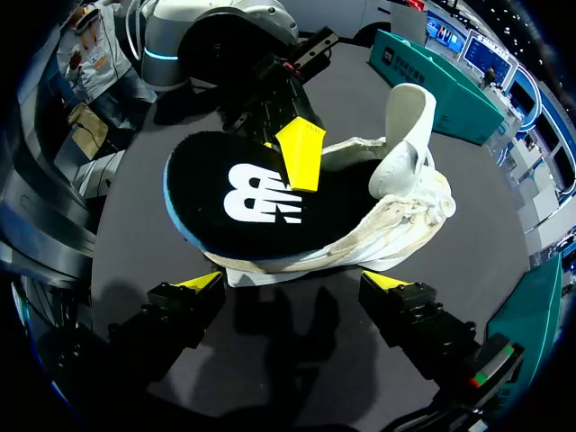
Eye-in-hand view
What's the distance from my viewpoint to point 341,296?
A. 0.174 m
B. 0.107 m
A. 0.174 m
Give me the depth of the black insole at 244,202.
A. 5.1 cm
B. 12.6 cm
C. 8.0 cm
C. 8.0 cm
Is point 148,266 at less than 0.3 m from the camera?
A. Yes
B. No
A. Yes
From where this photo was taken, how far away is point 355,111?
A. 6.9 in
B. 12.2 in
B. 12.2 in
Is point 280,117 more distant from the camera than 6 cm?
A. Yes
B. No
A. Yes
